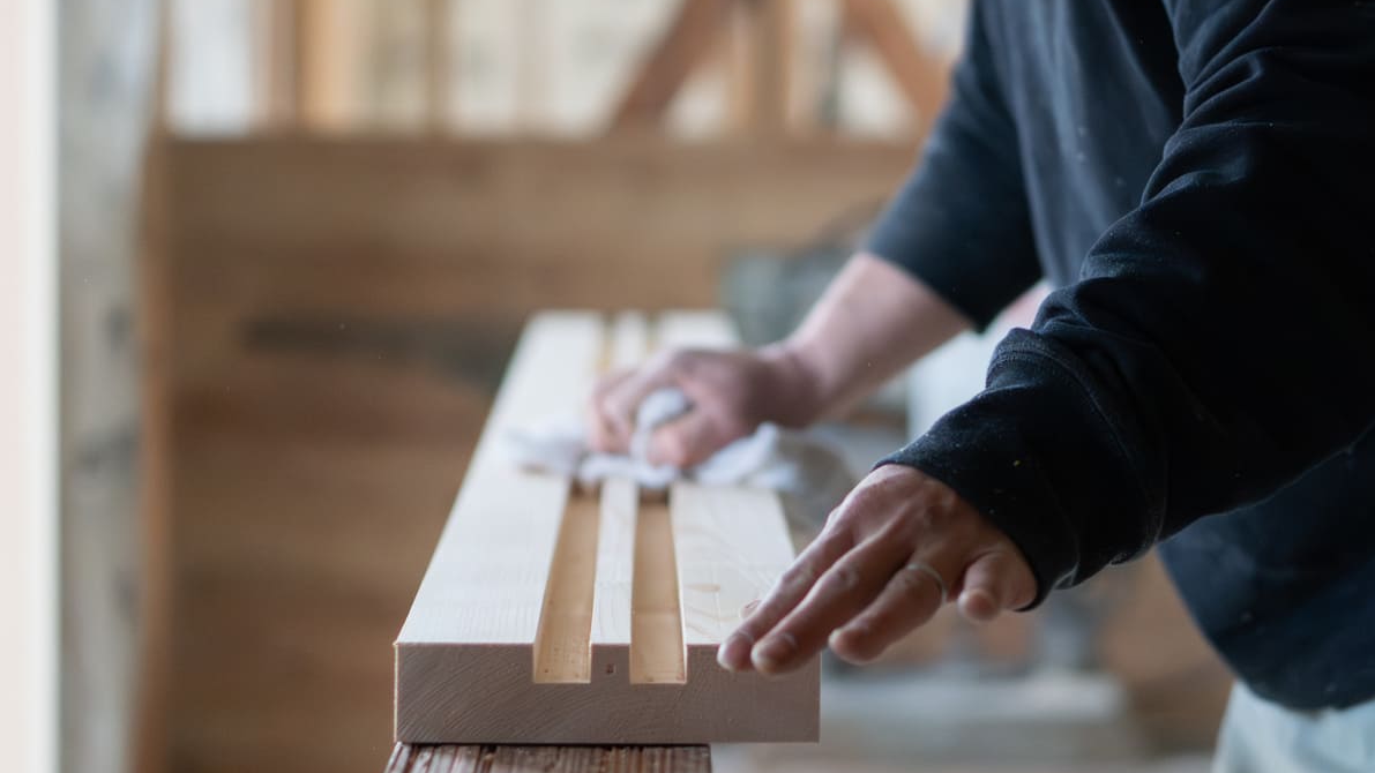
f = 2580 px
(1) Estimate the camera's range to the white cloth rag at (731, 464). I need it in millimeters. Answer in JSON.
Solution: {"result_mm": 1621}
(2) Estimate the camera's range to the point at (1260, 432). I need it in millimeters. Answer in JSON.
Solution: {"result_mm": 1201}
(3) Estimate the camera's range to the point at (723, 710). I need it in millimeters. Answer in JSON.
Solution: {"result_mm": 1257}
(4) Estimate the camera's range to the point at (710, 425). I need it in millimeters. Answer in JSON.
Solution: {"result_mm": 1645}
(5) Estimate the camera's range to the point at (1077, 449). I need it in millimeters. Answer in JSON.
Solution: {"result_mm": 1163}
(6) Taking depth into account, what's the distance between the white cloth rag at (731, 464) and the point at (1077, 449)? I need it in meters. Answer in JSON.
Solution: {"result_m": 0.492}
